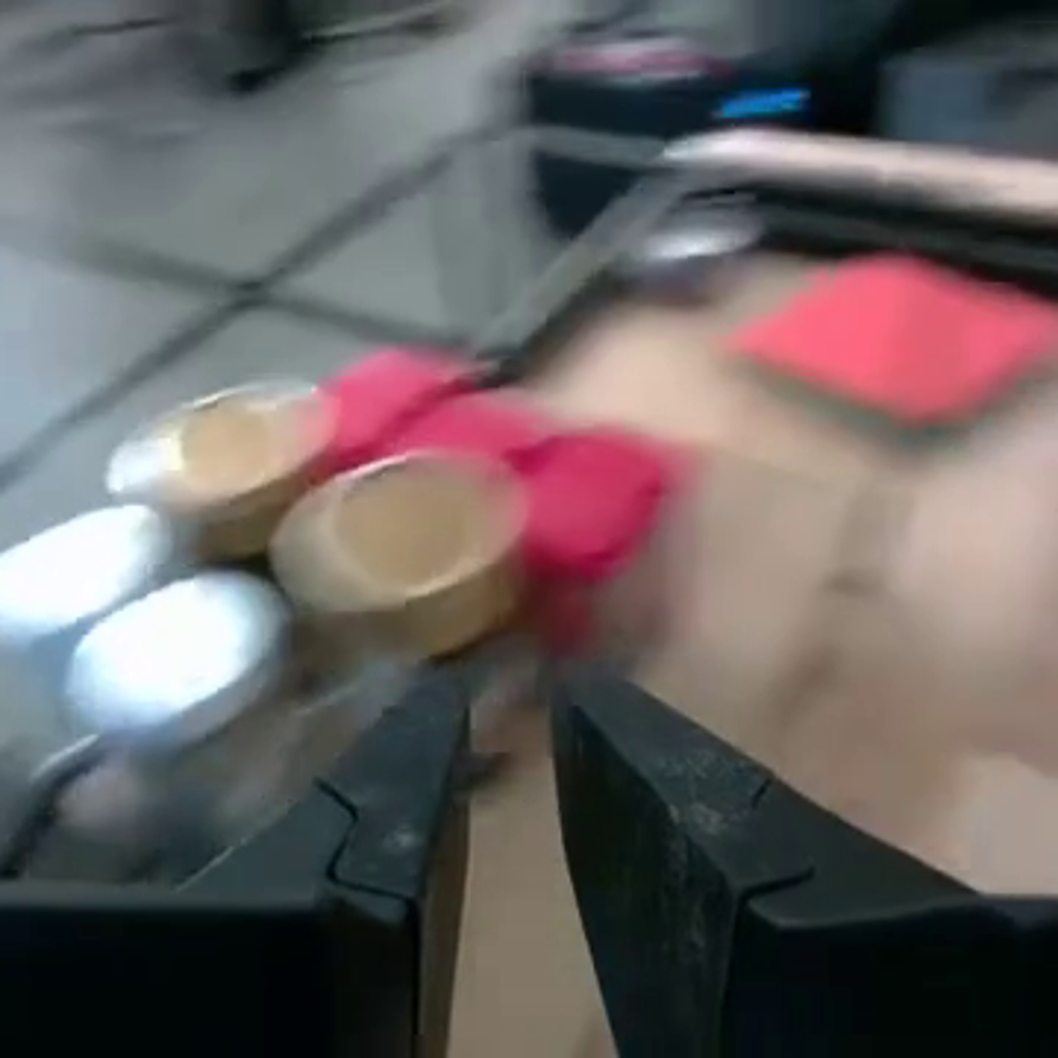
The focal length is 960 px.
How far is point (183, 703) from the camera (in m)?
0.236
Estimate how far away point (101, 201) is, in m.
3.111
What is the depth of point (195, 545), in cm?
29.8
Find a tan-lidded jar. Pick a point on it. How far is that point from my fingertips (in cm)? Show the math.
Where the fingertips would meet: pixel (500, 703), depth ≈ 11.0 cm
Tan-lidded jar: pixel (395, 542), depth ≈ 25.9 cm
Ahead = object depth − fingertip depth = 25.9 − 11.0 = 14.9 cm
Right of the fingertips ≈ -1.5 cm
Down from the fingertips ≈ -1.8 cm
Straight-line distance = √(ahead² + right² + down²) = √(14.9² + (-1.5)² + (-1.8)²) = 15.1 cm
